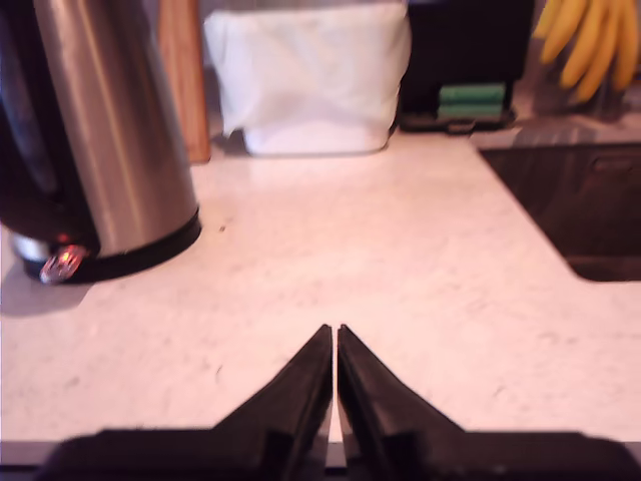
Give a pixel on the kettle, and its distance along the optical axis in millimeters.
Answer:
[110, 131], 319 millimeters

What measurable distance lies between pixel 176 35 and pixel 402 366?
1.556 feet

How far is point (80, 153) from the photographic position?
308 mm

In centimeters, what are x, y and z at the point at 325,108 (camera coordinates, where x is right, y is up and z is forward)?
(-0.2, 15.7, 54.1)

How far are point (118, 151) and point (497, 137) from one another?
16.20 inches

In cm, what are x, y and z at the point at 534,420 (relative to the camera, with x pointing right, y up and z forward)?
(9.8, -8.5, 21.5)

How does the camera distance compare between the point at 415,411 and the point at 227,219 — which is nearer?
the point at 415,411

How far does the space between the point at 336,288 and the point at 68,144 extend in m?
0.202

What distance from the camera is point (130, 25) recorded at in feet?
1.032

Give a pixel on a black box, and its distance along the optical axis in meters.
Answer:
[467,49], 0.533 meters

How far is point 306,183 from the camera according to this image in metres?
0.505

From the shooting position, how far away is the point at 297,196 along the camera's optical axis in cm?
47.5

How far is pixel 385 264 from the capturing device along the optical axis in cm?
34.7

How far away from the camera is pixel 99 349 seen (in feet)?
0.927

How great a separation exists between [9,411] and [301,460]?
238 mm

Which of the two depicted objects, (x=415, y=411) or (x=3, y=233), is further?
(x=3, y=233)

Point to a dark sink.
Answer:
(576, 214)

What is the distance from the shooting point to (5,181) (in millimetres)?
260

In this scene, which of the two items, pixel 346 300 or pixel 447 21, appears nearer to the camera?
pixel 346 300

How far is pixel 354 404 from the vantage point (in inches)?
3.78
